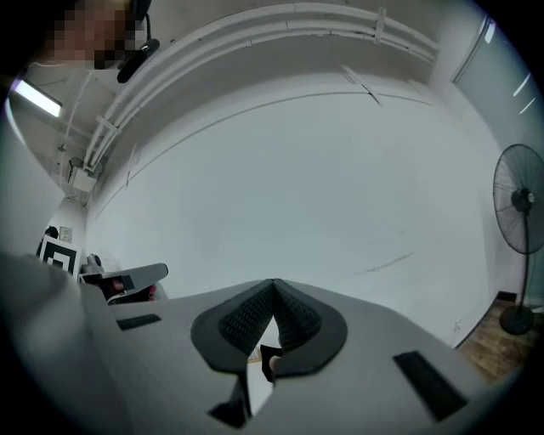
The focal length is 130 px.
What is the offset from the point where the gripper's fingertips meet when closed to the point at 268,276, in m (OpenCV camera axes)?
(-0.012, 0.227, 0.435)

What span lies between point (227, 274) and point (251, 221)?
0.960 feet

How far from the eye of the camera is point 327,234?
1.712 ft

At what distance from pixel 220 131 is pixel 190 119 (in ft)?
1.649

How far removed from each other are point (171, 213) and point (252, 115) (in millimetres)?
839

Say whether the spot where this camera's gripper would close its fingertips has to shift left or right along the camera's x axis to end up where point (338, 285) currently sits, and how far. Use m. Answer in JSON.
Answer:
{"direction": "right", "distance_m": 0.289}

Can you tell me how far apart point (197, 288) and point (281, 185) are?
71.5 centimetres

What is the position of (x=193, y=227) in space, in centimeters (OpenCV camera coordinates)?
(-44.9, 7.5, 66.1)

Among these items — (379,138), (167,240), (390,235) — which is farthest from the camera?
(167,240)

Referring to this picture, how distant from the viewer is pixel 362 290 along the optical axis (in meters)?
0.441

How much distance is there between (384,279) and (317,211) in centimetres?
44.3

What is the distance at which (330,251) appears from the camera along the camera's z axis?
507mm

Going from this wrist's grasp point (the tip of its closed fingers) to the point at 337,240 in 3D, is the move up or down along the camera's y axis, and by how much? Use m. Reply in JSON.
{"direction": "down", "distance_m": 0.058}

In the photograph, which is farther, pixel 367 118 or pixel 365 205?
pixel 367 118

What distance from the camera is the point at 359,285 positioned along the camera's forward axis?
1.473 feet

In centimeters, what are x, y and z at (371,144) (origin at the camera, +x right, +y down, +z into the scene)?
(53.5, -37.4, 53.9)

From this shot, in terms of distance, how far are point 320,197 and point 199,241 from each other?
0.658m

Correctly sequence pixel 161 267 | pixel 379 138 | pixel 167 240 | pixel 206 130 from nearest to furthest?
pixel 161 267, pixel 379 138, pixel 167 240, pixel 206 130

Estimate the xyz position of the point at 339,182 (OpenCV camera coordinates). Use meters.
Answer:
(0.311, -0.148, 0.547)

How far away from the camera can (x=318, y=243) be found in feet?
1.717

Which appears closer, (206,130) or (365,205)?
(365,205)

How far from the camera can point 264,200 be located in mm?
605

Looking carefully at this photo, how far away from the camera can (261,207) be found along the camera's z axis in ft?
1.977

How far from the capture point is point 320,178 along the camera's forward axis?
56.9 cm

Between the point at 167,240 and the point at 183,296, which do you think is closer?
the point at 183,296

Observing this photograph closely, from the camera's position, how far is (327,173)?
566 millimetres

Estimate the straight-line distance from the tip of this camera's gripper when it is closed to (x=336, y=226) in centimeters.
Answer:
50.0
